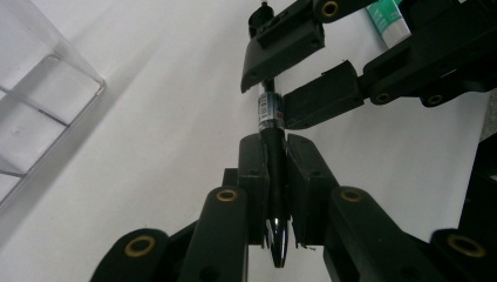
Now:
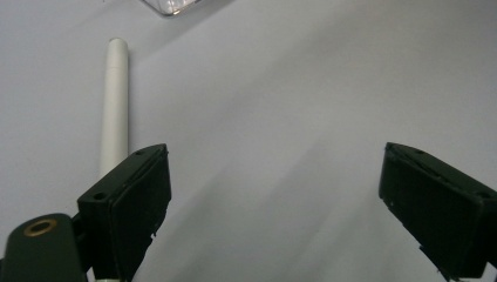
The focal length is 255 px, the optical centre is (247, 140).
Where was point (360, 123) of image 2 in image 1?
out of view
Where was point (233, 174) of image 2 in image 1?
out of view
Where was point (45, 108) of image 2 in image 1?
out of view
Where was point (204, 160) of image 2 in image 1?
out of view
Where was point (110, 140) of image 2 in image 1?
out of view
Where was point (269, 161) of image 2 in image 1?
out of view
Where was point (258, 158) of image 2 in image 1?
out of view
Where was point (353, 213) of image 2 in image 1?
out of view
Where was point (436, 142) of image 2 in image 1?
out of view
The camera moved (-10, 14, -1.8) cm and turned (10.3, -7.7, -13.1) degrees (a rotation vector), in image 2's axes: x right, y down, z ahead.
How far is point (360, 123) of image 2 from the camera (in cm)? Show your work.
Same point in image 1: out of view, so can't triangulate
Depth by eye ≈ 14.4 cm
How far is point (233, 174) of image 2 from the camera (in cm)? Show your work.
Same point in image 1: out of view, so can't triangulate
Depth by eye ≈ 12.9 cm
